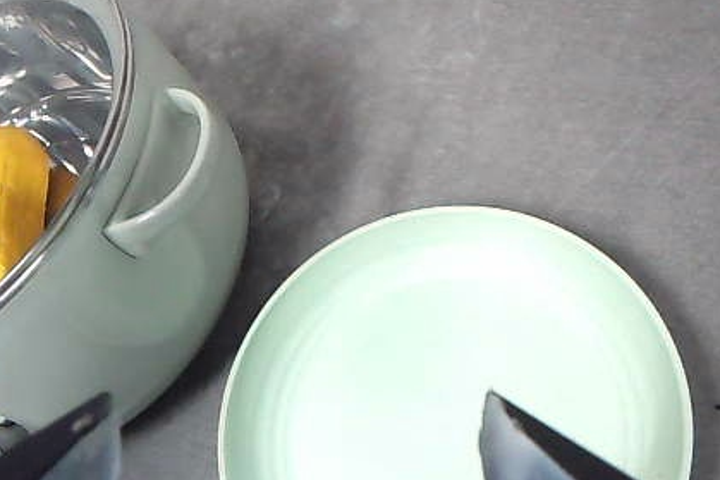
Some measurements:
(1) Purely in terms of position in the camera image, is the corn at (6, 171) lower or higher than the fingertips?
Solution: higher
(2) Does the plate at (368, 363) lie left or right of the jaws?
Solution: right
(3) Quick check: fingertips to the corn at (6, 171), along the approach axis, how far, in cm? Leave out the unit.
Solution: 28.9
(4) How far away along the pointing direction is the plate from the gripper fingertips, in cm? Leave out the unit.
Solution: 22.0
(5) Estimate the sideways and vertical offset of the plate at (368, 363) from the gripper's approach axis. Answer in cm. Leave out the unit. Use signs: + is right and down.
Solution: 3.4, 11.1
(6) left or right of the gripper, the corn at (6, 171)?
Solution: left
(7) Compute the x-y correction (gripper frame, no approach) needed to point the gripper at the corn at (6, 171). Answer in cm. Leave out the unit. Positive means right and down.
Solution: -15.6, 3.2
